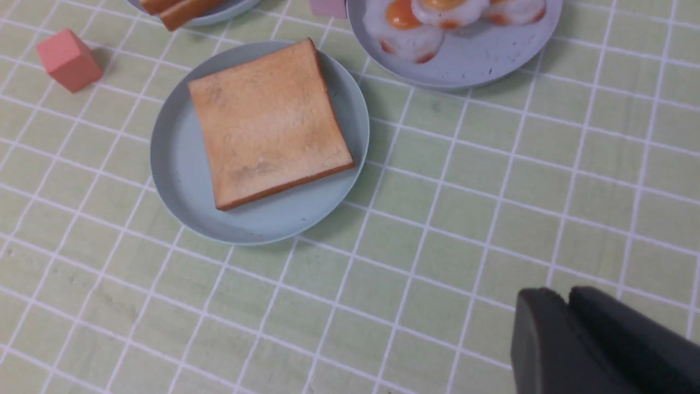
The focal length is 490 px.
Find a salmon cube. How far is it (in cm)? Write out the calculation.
Pixel: (71, 66)
Endpoints: (47, 73), (90, 50)
Size in pixels = √((90 − 47)² + (73 − 50)²) = 49 px
True size ≈ 4.5 cm
Depth = focal length × true size ÷ size in pixels = 490 × 4.5 ÷ 49 = 45.0 cm
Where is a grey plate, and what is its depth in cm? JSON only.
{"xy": [270, 219], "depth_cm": 41.1}
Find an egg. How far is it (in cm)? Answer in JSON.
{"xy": [409, 39], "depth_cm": 45.3}
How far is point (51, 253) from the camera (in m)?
0.430
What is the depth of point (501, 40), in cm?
44.7
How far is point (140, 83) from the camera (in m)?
0.479
